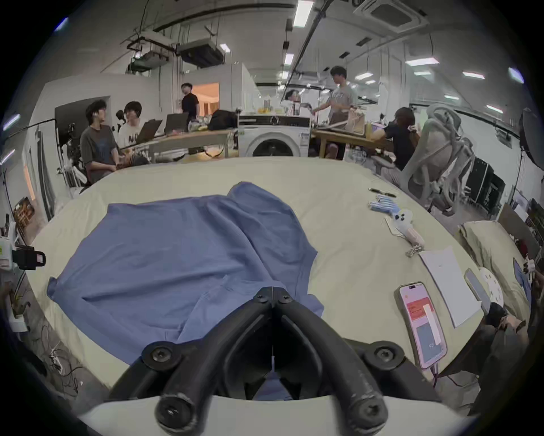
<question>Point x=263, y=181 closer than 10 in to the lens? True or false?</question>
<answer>False</answer>
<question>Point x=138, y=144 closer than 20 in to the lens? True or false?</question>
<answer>False</answer>
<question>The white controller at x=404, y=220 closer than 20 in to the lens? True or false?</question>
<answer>True</answer>
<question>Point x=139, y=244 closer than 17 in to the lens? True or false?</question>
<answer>True</answer>
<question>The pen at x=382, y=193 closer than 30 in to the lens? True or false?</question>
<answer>True</answer>
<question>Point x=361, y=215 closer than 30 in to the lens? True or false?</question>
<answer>True</answer>
